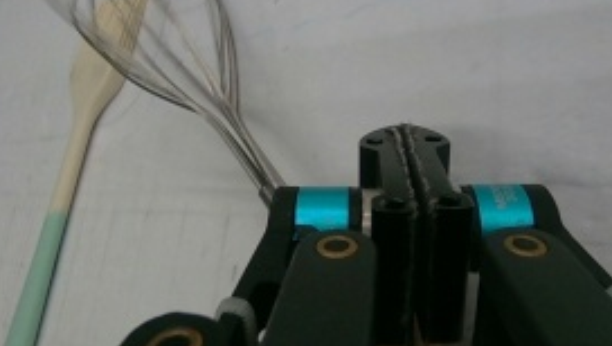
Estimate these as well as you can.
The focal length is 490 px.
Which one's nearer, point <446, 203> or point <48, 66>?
point <446, 203>
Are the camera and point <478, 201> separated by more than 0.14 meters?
No
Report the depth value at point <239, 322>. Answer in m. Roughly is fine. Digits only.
0.06
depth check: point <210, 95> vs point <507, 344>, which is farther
point <210, 95>
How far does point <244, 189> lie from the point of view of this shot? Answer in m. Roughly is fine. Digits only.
0.15
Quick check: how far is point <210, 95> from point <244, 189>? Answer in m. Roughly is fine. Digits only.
0.04
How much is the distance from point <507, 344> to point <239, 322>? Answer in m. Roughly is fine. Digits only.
0.04
